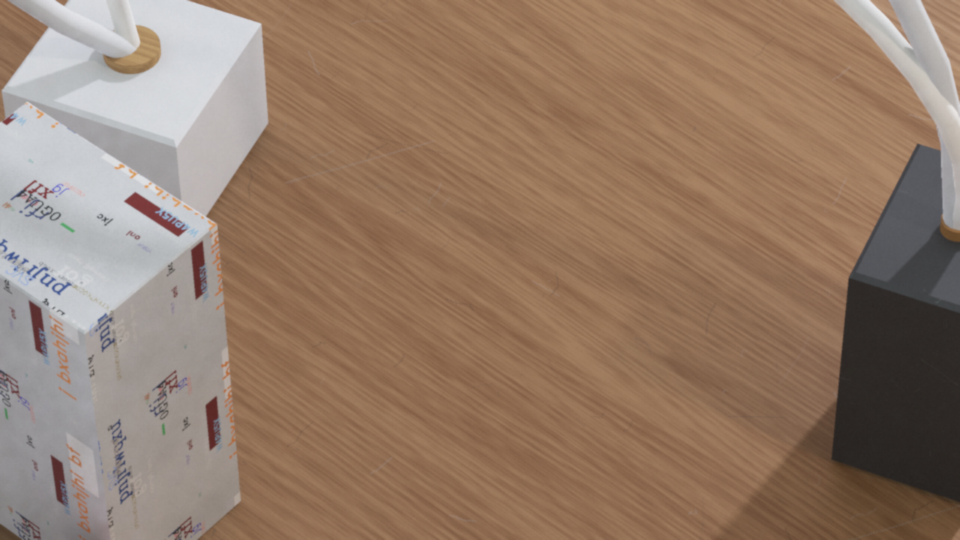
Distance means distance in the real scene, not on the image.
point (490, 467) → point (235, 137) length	0.2 metres.
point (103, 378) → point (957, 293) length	0.3 metres.
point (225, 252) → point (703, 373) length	0.2 metres.
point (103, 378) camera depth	1.4 metres.
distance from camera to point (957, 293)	1.5 metres.
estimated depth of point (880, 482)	1.5 metres.
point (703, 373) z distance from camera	1.6 metres.
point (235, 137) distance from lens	1.6 metres.
